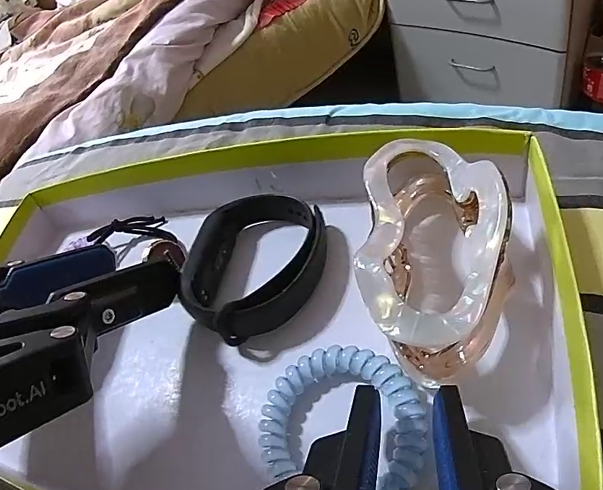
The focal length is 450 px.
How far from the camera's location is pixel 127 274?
0.15m

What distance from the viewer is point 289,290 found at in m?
0.15

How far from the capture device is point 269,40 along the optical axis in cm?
73.8

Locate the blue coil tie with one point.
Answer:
(334, 382)

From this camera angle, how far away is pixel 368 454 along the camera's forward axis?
0.09 meters

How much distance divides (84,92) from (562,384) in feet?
2.27

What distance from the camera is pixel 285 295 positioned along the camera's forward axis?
0.15 m

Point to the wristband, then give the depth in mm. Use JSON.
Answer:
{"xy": [261, 266], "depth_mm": 186}

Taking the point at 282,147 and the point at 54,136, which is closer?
the point at 282,147

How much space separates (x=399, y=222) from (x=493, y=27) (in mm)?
792

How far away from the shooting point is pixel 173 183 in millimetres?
214

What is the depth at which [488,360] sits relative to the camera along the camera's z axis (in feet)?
0.43

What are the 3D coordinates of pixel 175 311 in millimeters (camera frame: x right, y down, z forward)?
(-55, 27, 183)

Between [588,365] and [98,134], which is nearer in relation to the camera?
[588,365]

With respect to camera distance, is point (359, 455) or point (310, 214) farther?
point (310, 214)

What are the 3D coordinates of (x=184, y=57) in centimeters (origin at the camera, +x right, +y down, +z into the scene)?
(-19.0, -28.5, 62.6)

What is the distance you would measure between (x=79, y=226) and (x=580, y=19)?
0.90 m

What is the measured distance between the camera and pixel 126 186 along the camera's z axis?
0.22 metres

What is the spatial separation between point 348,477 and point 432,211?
0.09 meters
